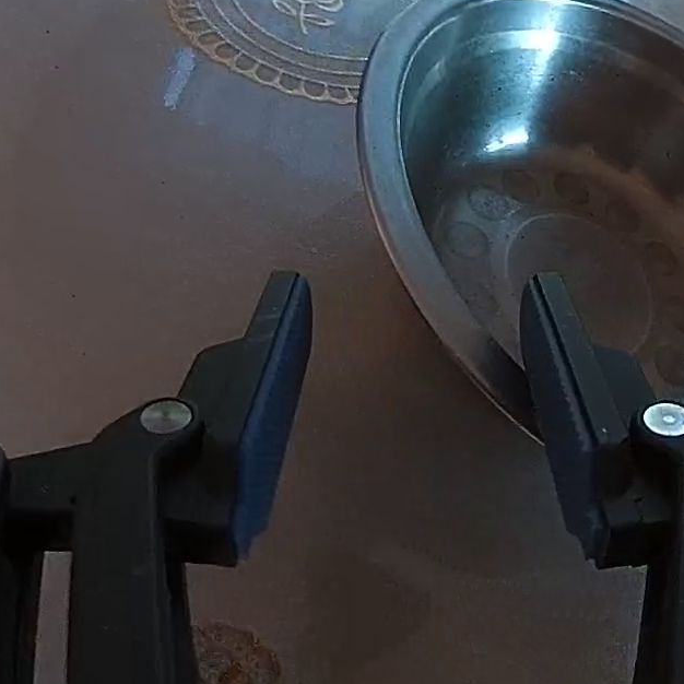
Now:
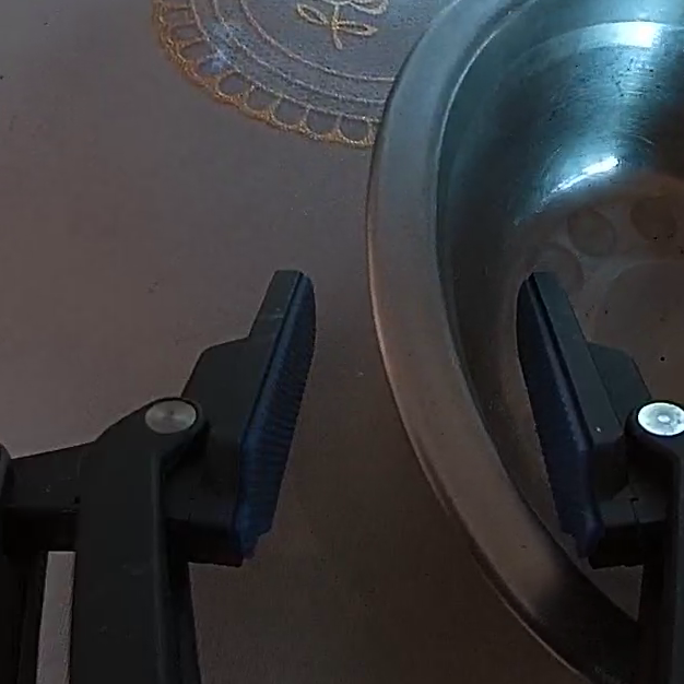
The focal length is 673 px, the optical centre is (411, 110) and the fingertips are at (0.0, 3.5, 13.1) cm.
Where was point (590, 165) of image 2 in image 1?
[508, 137]
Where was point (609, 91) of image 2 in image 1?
[522, 82]
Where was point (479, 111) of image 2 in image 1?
[420, 93]
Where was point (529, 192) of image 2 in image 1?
[460, 151]
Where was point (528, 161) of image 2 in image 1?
[459, 130]
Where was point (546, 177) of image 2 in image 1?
[473, 142]
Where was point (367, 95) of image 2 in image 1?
[325, 67]
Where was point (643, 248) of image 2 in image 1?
[558, 205]
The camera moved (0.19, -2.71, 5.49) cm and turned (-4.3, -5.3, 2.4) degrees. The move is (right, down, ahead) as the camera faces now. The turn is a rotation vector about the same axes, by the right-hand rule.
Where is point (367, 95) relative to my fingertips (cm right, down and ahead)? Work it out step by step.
In image 1: (325, 67)
Lens distortion: small
With the camera's turn undone = (325, 67) rotated by (4.3, 5.3, -2.4) degrees = (385, 19)
Parallax in y = 19 - 95 = -76 px
Pixels from centre = 19 - 110 = -91 px
Depth = (focal length * move down - pixels from centre * move ahead) / parallax = (673 * (-2.71) - (-91) * 5.49) / (-76) = (-1823.83 - (-499.59)) / (-76) = -1324.24 / (-76) = 17.4 cm
Right of the camera = (x - centre x) * depth / focal length = (367 - 411) * 17.4 / 673 = -1.1 cm
Down from the camera = (y - centre y) * depth / focal length = (95 - 110) * 17.4 / 673 = -0.4 cm
From the fingertips = (right, down, depth) - fingertips = (-1.1, -0.4, 17.4) - (0.0, 3.5, 13.1) = (-1.1, -3.9, 4.3) cm
Between the fingers? no
